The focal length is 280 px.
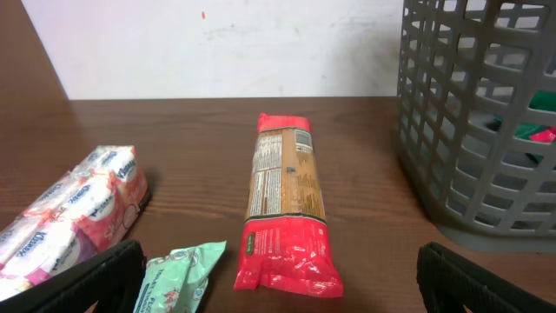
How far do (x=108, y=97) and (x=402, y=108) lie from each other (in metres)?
0.62

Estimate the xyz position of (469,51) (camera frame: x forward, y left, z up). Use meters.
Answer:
(0.202, -0.137, 0.076)

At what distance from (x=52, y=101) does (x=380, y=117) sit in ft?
2.28

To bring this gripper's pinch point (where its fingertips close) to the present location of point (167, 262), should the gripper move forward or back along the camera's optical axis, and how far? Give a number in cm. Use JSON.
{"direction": "forward", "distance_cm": 13.3}

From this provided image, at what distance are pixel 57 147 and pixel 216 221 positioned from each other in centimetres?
35.3

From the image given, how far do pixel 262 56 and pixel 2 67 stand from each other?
47.5 centimetres

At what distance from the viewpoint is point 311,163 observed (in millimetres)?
371

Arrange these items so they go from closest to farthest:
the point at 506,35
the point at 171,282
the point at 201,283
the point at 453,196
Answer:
the point at 506,35 → the point at 171,282 → the point at 201,283 → the point at 453,196

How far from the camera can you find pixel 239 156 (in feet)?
1.42

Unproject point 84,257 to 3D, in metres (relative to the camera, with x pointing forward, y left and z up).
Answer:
(0.246, 0.172, -0.089)

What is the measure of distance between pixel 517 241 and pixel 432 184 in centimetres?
8.7

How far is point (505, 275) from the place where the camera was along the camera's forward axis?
0.26 meters

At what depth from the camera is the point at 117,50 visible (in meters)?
0.58

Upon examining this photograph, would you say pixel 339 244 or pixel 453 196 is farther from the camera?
pixel 339 244

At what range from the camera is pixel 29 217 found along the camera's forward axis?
245mm

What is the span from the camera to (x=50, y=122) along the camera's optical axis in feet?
1.83

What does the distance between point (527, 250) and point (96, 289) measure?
0.35 metres

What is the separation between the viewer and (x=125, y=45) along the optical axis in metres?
0.57

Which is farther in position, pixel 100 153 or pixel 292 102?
pixel 292 102

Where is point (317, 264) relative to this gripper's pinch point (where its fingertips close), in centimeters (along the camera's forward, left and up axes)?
(14.8, -3.3, -5.9)

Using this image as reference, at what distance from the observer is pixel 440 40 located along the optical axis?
246 mm

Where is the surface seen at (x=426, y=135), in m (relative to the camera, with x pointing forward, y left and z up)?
(0.293, -0.152, 0.023)

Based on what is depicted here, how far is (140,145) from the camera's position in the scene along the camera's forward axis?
47.2cm

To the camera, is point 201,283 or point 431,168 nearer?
point 201,283

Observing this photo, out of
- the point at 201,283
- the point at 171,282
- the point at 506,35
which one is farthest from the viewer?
the point at 201,283

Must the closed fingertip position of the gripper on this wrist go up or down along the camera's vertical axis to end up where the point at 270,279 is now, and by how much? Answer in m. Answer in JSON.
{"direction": "down", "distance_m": 0.074}

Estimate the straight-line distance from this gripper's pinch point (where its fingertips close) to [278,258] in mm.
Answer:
160
